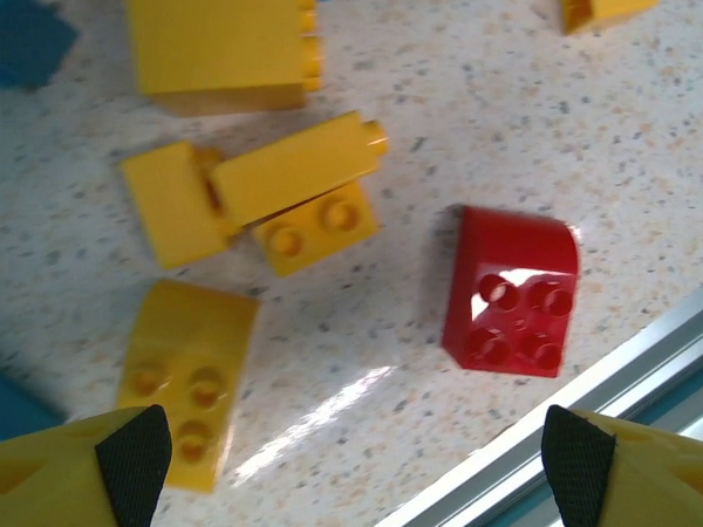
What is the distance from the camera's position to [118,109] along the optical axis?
0.432 ft

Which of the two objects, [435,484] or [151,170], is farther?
[435,484]

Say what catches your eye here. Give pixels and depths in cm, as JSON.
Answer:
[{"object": "red curved lego", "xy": [513, 292], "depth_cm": 13.1}, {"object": "blue lego", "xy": [16, 38], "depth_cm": 11.1}]

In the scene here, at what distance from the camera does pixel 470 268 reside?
135 millimetres

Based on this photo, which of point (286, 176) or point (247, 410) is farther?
point (247, 410)

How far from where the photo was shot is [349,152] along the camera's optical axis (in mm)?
110

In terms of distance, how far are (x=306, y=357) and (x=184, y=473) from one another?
0.05 meters

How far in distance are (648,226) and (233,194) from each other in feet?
0.44

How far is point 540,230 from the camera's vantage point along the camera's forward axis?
137mm

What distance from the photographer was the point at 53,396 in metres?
0.14

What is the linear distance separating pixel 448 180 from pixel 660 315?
90mm

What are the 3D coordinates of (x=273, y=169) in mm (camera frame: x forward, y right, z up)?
(109, -19, 23)

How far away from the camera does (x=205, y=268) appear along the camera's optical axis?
0.460 feet

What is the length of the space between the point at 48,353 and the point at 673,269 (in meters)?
0.21

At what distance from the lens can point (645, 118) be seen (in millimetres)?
147

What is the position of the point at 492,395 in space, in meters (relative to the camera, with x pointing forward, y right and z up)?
(0.155, 0.048, -0.045)

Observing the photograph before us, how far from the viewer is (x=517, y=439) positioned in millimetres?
159

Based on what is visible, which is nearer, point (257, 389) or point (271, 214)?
point (271, 214)
